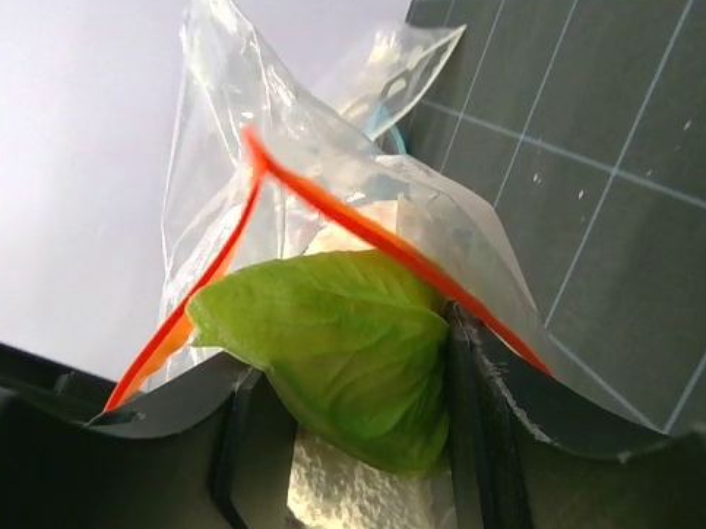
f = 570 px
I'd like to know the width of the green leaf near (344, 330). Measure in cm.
5.2

